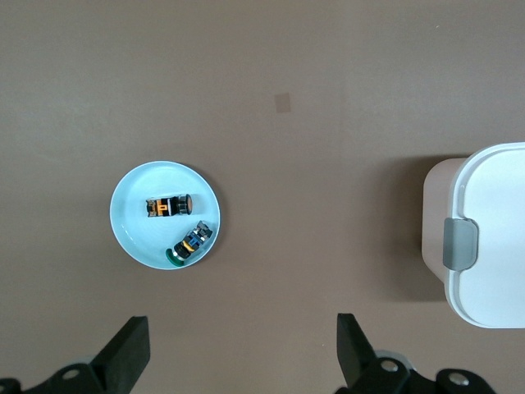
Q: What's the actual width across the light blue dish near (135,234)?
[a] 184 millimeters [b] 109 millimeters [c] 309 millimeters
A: [a] 184 millimeters
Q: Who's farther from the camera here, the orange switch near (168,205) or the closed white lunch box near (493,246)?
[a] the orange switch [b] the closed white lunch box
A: [a] the orange switch
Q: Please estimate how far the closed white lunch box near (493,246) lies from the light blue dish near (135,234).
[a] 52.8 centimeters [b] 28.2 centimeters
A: [a] 52.8 centimeters
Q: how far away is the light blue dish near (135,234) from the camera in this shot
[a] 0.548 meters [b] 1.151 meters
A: [a] 0.548 meters
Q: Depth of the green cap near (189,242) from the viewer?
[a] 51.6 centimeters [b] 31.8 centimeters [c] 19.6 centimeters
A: [a] 51.6 centimeters
